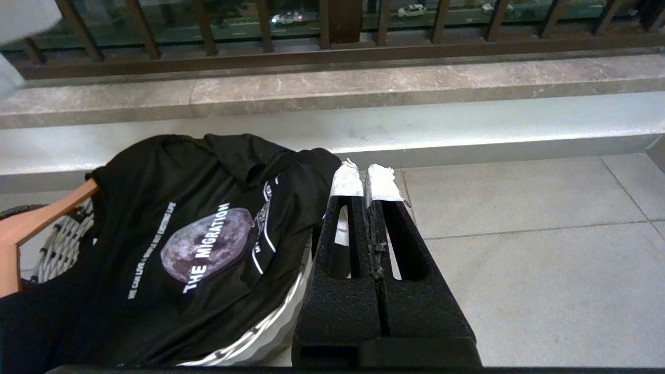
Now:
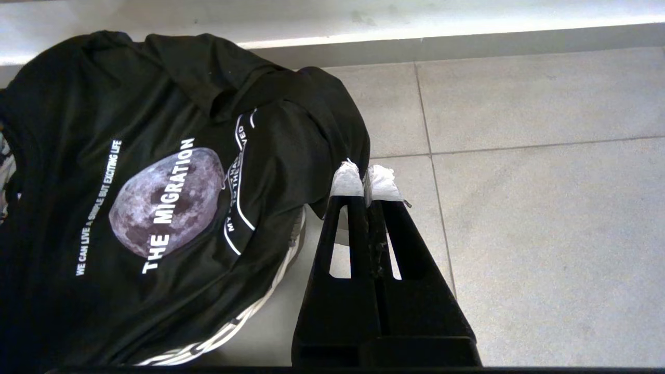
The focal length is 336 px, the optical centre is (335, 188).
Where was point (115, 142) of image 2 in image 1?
[171, 204]
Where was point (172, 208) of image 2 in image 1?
[210, 246]
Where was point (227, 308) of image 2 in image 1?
[248, 317]
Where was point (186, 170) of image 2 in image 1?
[222, 224]
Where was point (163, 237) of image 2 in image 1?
[201, 267]
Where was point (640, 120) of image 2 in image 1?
[595, 211]
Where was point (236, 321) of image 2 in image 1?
[255, 329]
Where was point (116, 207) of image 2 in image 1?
[166, 248]
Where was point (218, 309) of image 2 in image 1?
[240, 319]
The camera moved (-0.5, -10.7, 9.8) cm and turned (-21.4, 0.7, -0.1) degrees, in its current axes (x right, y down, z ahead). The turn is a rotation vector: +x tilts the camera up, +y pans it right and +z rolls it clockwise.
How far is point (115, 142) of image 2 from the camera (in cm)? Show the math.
In image 1: (171, 204)
Lens distortion: small
With the camera's turn undone = (171, 204) rotated by (21.4, -0.7, 0.1) degrees = (157, 74)
Parallax in y = 74 - 142 = -68 px
Pixels from centre = 74 - 188 = -114 px
Depth = (focal length × move down - pixels from centre × move ahead) / parallax = (336 × (-10.7) - (-114) × 9.8) / (-68) = (-3595.2 - (-1117.2)) / (-68) = -2478 / (-68) = 36.4 cm
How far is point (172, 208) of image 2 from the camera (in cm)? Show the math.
In image 1: (210, 246)
Lens distortion: small
With the camera's turn undone = (210, 246) rotated by (21.4, -0.7, 0.1) degrees = (204, 119)
Parallax in y = 119 - 208 = -89 px
Pixels from centre = 119 - 188 = -69 px
Depth = (focal length × move down - pixels from centre × move ahead) / parallax = (336 × (-10.7) - (-69) × 9.8) / (-89) = (-3595.2 - (-676.2)) / (-89) = -2919 / (-89) = 32.8 cm
